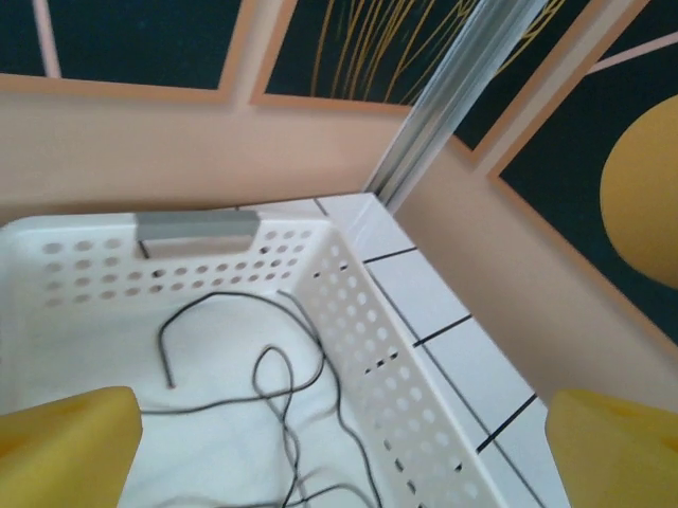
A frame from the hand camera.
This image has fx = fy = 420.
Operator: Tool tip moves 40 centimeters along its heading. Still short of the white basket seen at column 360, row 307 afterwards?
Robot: no
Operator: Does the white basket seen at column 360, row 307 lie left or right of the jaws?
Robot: right
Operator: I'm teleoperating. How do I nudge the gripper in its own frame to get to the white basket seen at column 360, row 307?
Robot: 1.5 centimeters to the right; 9.6 centimeters down; 18.7 centimeters forward
